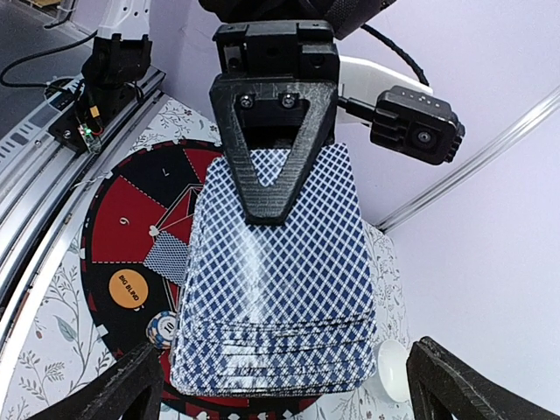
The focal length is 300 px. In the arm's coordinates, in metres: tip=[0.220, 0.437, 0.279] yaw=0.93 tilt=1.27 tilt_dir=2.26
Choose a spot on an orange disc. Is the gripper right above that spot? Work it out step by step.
Orange disc: at (129, 290)
Spot straight below the gripper: (285, 361)
Offset right in the image ≈ -0.026 m
Offset up in the image ≈ 0.117 m
Image right, in the arm's axes = (cos(yaw), sin(yaw)) = (cos(0.93), sin(0.93)) = (0.598, 0.802)
Image up, in the arm's axes = (-sin(yaw), cos(yaw)) = (-0.802, 0.598)
Move = offset right × image right + offset up × image up = -0.026 × (0.598, 0.802) + 0.117 × (-0.802, 0.598) = (-0.109, 0.049) m
New position = tip + move = (0.220, 0.437) + (-0.109, 0.049) = (0.111, 0.486) m
Distance to move = √((-0.109)² + 0.049²) = 0.120 m
Lined up (within 0.02 m)? 0.120 ≥ 0.02, so no
